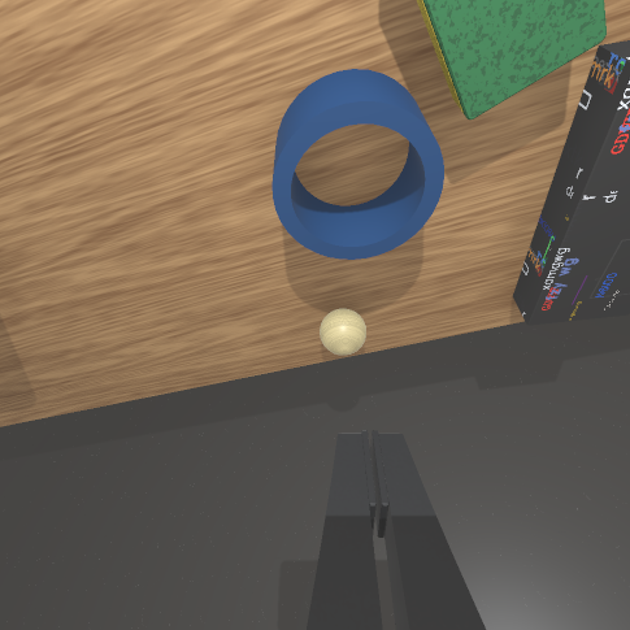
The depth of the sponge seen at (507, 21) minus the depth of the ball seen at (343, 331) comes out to -15.3 centimetres.
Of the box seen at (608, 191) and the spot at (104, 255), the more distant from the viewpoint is the spot at (104, 255).
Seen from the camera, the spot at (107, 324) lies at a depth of 37.1 centimetres.
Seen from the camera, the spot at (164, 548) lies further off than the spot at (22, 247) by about 33.9 centimetres.
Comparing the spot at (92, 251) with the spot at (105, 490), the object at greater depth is the spot at (105, 490).
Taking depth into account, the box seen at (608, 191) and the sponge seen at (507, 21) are 12.3 centimetres apart.
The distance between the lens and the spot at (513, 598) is 47.4 centimetres.
